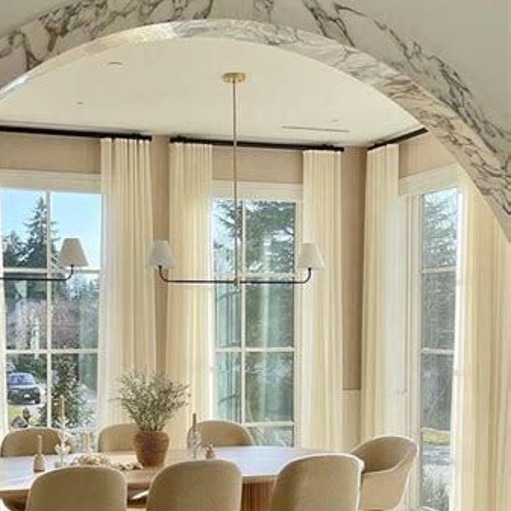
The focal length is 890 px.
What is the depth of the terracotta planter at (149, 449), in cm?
504.1
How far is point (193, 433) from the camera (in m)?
5.23
